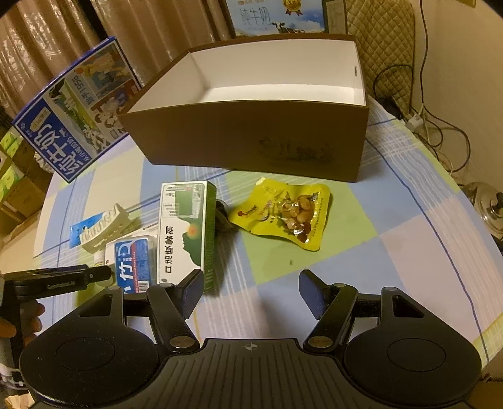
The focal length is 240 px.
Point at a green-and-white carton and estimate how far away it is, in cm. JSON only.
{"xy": [185, 239], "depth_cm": 23.7}
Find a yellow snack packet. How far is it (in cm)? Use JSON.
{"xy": [292, 212], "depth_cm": 26.5}
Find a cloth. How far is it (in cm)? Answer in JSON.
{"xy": [404, 227], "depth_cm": 23.7}
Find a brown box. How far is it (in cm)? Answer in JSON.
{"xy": [278, 104], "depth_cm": 21.5}
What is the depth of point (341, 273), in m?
0.23
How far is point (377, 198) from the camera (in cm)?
26.6
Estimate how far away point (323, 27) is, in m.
0.36
